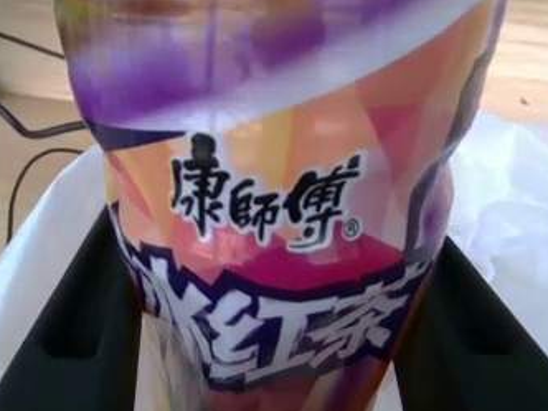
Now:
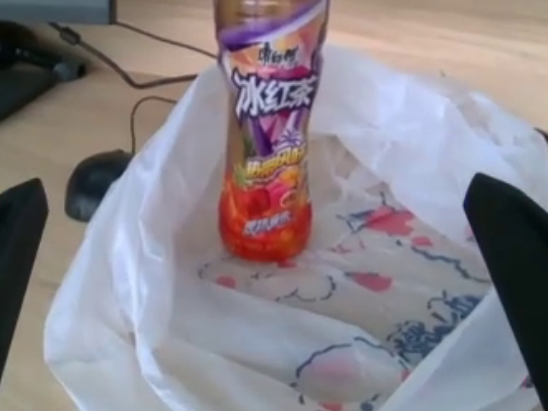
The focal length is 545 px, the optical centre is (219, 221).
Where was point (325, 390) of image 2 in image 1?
out of view
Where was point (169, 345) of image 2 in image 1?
out of view
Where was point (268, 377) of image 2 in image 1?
out of view
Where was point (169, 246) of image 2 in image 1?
out of view
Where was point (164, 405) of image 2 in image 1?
out of view
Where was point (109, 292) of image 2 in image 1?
out of view
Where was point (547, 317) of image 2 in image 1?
on the gripper
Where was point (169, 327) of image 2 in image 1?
out of view
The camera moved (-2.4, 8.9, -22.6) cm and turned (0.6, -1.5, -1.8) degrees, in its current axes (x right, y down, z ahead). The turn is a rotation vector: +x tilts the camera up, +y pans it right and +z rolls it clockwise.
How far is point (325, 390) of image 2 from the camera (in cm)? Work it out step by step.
In image 1: out of view, so can't triangulate
Estimated depth ≈ 27.6 cm
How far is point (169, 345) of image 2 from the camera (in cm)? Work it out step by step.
In image 1: out of view, so can't triangulate
Estimated depth ≈ 28.1 cm
